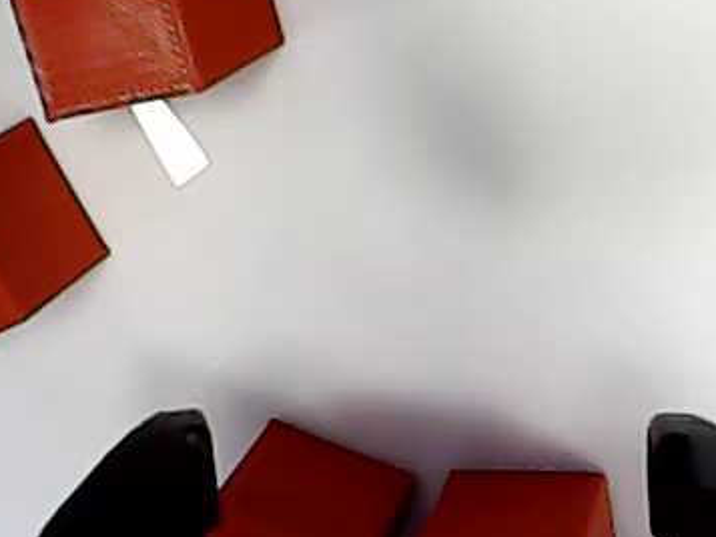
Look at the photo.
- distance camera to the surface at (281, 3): 13.0 centimeters
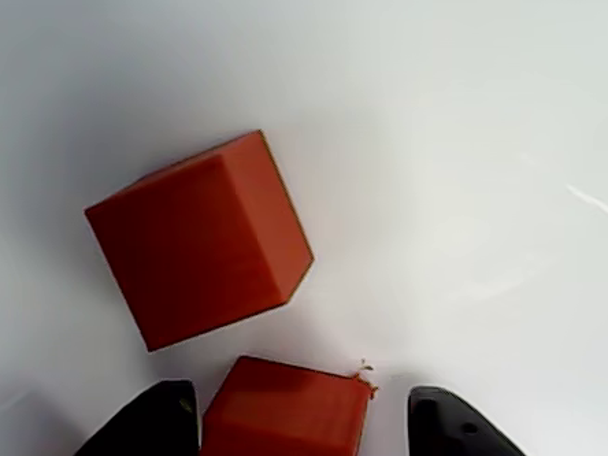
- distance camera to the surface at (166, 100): 10.4 centimeters
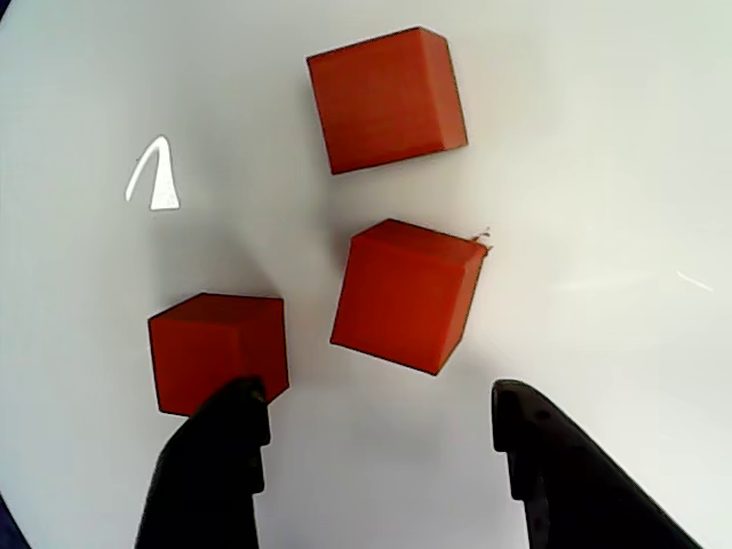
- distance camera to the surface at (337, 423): 13.8 centimeters
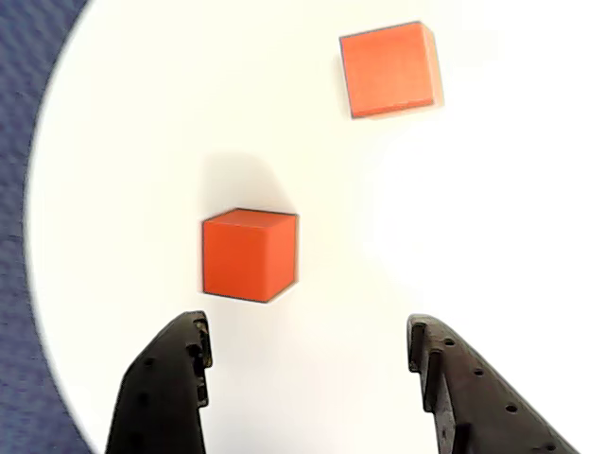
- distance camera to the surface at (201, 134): 16.0 centimeters
